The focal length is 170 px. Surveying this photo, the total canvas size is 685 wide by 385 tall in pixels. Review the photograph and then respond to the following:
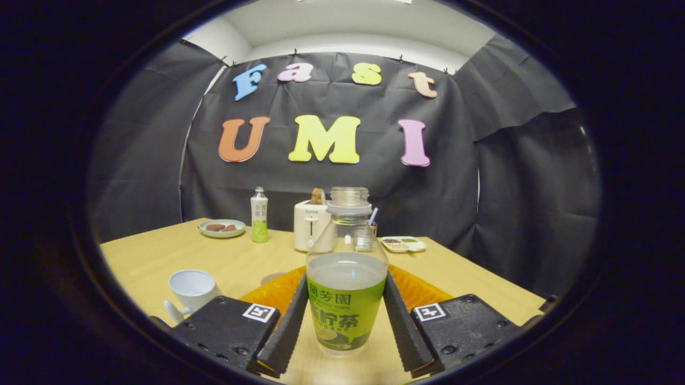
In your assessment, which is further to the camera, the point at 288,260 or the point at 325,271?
the point at 288,260

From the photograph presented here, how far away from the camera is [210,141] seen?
2.394ft

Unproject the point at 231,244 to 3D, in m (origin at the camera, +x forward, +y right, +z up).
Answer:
(0.460, -0.389, -0.188)

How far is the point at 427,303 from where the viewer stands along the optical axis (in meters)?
0.070

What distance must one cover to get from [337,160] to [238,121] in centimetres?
65.8

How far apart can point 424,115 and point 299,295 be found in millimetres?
1036

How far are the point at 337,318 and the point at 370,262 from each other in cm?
5.5

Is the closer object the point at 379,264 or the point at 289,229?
the point at 379,264

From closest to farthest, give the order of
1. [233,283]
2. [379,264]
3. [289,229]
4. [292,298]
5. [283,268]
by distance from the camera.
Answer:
[292,298] → [379,264] → [233,283] → [283,268] → [289,229]

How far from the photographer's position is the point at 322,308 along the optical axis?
9.3 centimetres

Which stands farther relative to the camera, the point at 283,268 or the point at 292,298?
the point at 283,268

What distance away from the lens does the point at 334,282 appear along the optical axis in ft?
0.299

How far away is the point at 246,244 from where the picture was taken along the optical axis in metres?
0.490

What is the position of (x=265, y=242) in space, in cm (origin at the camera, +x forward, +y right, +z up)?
(54.0, -28.8, -18.9)

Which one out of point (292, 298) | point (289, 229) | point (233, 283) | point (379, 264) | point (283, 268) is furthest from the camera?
point (289, 229)

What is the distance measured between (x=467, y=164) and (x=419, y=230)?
50.1cm

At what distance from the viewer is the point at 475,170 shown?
2.507 feet

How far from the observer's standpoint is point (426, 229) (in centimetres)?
79.0

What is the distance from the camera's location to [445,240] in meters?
0.782

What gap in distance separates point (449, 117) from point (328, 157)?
77.5cm

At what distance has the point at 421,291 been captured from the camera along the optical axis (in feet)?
0.277

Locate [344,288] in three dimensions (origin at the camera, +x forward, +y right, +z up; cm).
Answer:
(8.9, -0.2, -6.3)

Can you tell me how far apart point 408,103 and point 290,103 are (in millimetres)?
661
